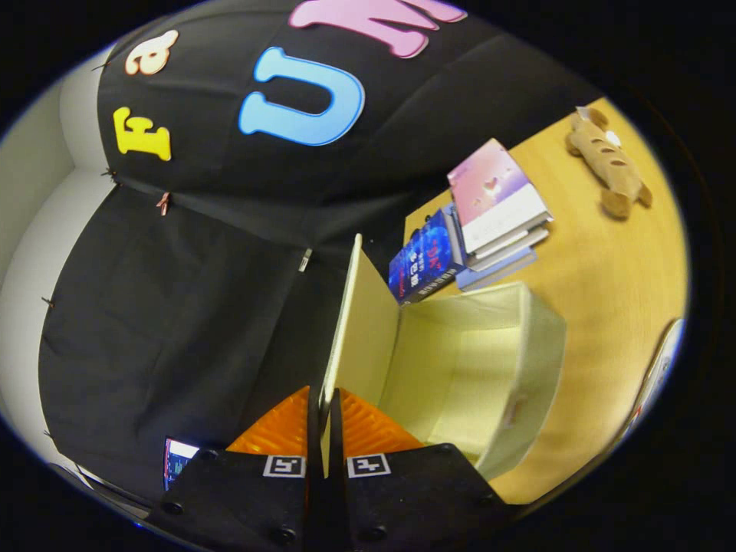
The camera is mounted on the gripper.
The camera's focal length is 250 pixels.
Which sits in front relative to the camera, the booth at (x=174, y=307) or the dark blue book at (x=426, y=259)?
The dark blue book
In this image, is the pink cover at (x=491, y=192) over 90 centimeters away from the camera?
No
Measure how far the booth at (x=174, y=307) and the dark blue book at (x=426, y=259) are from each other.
86.0 centimeters
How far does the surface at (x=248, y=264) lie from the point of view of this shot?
92.9 centimeters
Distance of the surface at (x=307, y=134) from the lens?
58.3 centimeters
